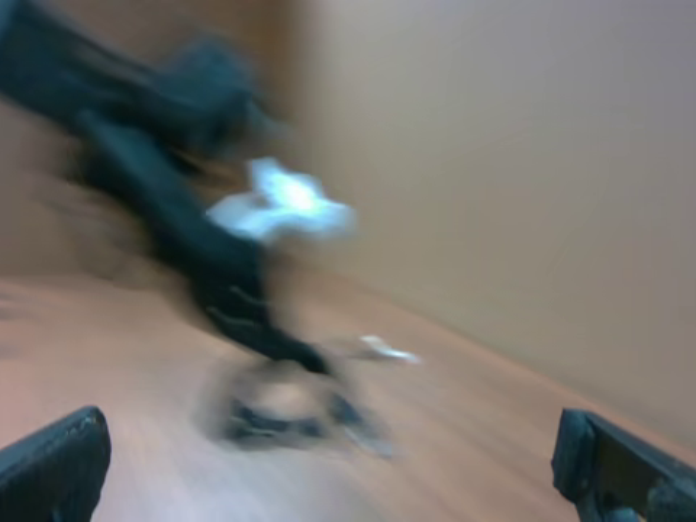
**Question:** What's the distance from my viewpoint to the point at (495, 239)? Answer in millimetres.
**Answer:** Around 759 millimetres

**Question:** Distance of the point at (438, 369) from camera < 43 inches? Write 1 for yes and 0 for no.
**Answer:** 1

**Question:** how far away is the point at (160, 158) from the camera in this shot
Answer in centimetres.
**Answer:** Around 28 centimetres

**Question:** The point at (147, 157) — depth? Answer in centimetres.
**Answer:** Around 28 centimetres

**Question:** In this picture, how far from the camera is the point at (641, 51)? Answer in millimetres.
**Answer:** Around 573 millimetres

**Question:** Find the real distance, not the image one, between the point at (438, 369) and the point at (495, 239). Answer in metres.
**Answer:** Around 0.24 metres

